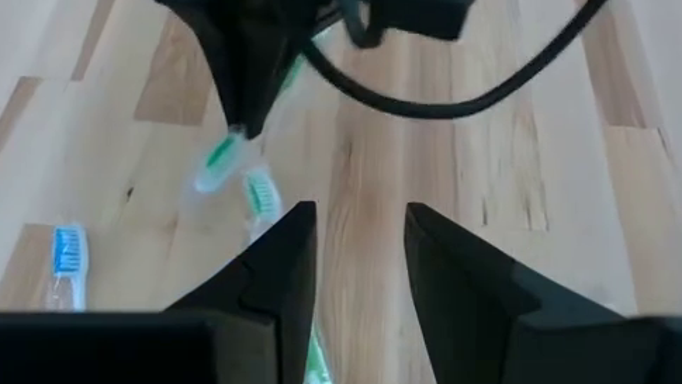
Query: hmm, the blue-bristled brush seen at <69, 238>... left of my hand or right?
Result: left
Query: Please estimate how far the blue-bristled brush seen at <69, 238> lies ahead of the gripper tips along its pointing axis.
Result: about 117mm
